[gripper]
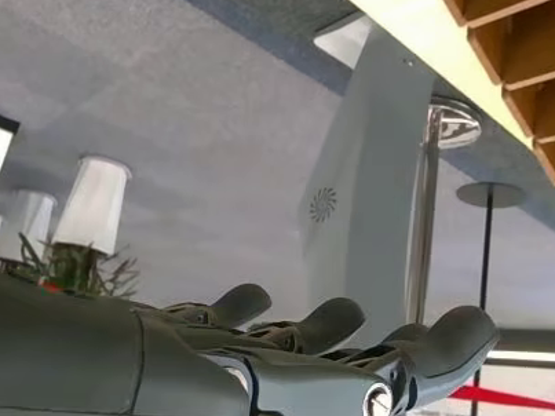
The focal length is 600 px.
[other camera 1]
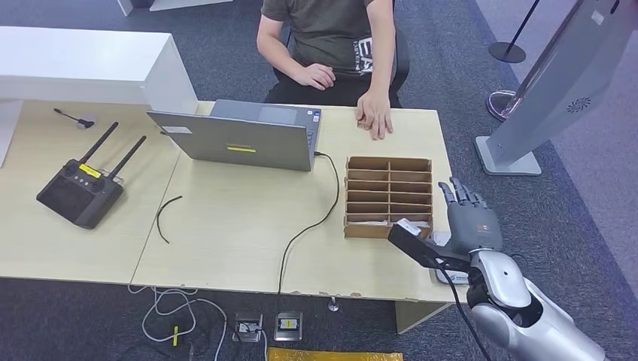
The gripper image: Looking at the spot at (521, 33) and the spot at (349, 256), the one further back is the spot at (349, 256).
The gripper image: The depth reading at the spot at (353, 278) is 1.2 m.
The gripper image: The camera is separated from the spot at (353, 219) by 1.3 m.
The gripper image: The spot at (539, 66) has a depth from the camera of 0.2 m.
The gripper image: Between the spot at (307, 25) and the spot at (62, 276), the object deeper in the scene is the spot at (62, 276).
